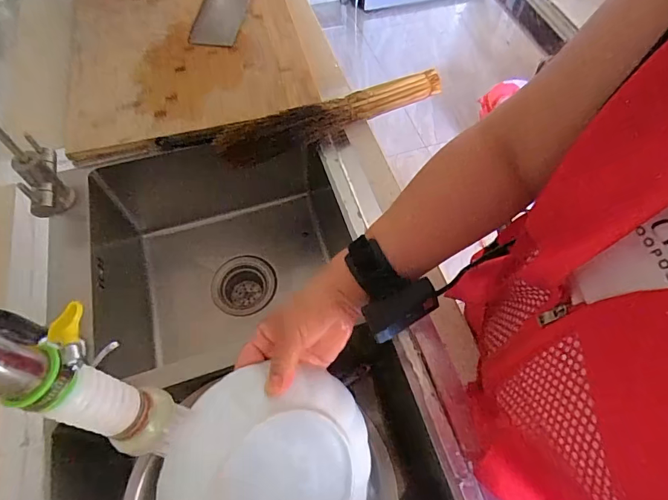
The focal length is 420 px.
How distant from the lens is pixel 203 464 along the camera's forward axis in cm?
34.5

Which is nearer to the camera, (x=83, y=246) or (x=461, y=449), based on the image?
(x=461, y=449)

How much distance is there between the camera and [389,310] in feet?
1.296

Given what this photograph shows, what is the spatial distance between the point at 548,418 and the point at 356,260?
7.89 inches

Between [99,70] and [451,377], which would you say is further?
[99,70]

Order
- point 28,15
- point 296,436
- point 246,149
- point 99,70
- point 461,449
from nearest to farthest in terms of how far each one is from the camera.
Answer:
point 296,436 < point 461,449 < point 246,149 < point 99,70 < point 28,15

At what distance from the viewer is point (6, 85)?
68.0cm

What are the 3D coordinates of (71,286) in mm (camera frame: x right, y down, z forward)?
(-382, 52, 629)

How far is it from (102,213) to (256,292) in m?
0.292

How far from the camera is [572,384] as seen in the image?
0.280 m

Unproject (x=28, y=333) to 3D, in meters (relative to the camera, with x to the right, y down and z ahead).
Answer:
(-0.297, 0.080, 0.424)

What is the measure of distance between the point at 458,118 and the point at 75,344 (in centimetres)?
192.9

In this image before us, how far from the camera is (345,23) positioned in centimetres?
224.4

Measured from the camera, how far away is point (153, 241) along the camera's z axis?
766mm

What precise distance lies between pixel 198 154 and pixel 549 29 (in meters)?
2.338

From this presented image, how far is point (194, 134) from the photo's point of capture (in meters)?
0.630

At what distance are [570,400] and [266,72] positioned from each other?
25.32 inches

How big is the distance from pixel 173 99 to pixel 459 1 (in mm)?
2187

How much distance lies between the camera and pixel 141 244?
74.8cm

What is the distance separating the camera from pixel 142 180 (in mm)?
707

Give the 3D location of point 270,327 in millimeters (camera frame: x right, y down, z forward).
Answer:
(-59, 72, 403)

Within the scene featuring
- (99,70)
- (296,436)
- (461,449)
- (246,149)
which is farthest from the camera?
(99,70)
